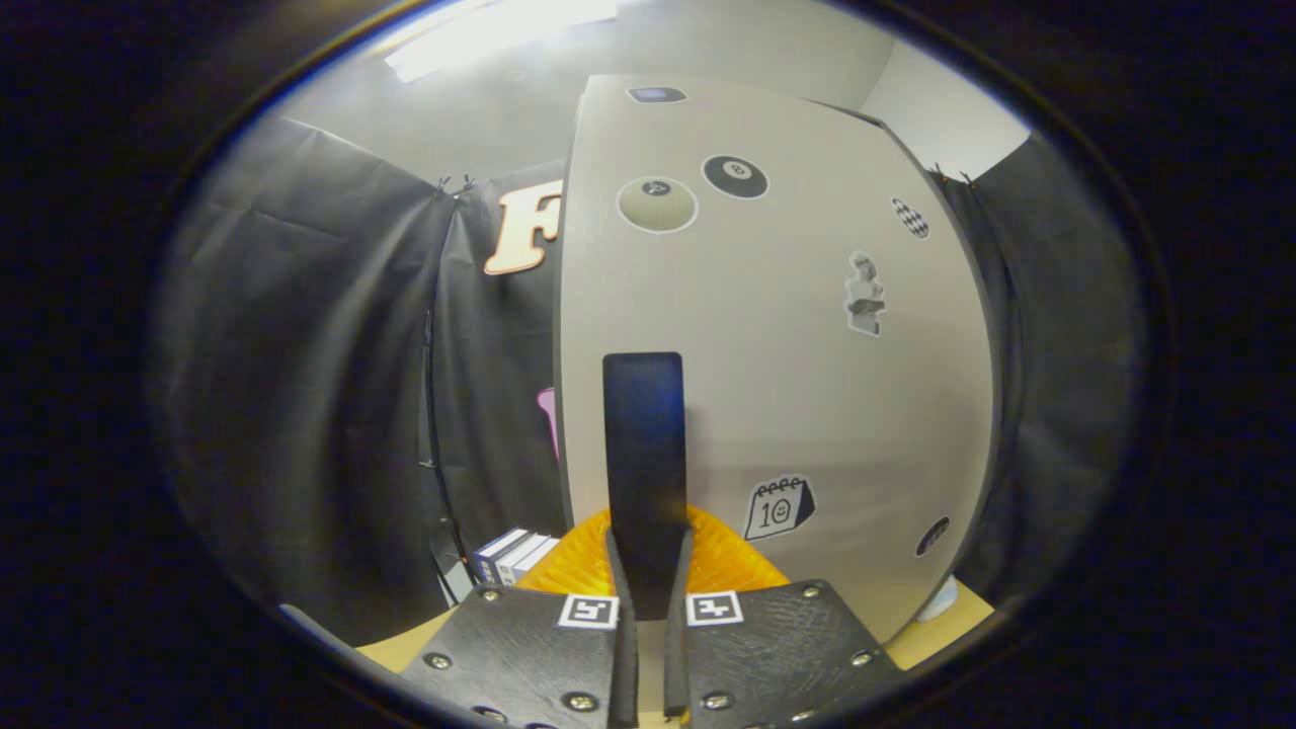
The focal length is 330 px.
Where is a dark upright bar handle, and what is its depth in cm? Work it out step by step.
Pixel: (644, 456)
Edges: (609, 487), (686, 484)
Apparent size = sqrt((686 - 609)^2 + (487 - 484)^2) = 77 px
Actual size: about 2.7 cm
Depth = focal length * actual size / apparent size = 330 * 2.7 / 77 = 11.6 cm
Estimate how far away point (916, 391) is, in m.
0.174
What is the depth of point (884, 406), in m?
0.170
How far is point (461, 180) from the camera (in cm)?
53.0
